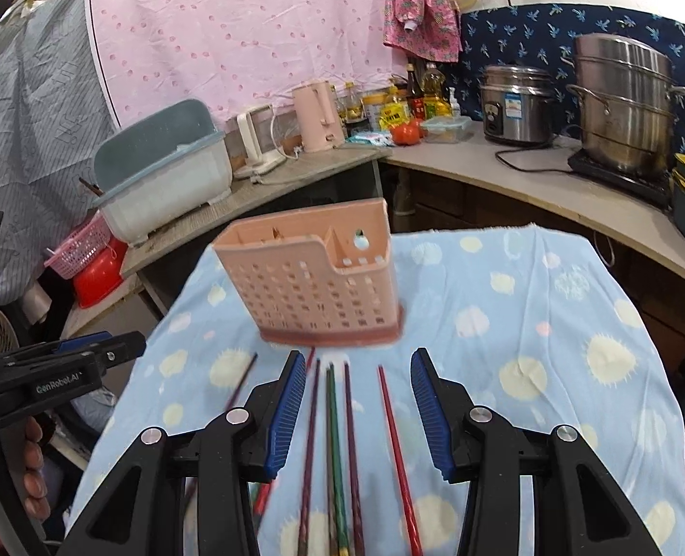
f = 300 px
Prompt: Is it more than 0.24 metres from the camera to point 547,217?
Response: yep

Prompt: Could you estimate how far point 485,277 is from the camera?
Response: roughly 0.369 metres

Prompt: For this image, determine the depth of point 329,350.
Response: roughly 0.346 metres

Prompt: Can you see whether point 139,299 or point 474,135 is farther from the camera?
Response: point 474,135

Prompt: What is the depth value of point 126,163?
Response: roughly 0.708 metres

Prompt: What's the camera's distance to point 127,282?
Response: roughly 0.710 metres

